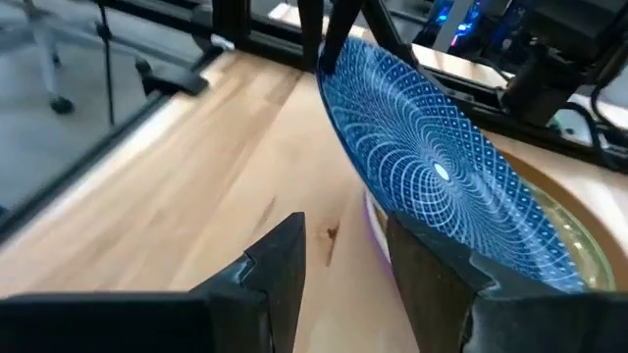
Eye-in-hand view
Input: How big is the sideways gap from the hand to the blue patterned plate located at (x=437, y=175), and which way?
Output: Right: 64 mm
Input: If the hand keeps moving straight where it points, how far until the fingertips are level with the blue patterned plate located at (x=437, y=175)?
Output: 85 mm
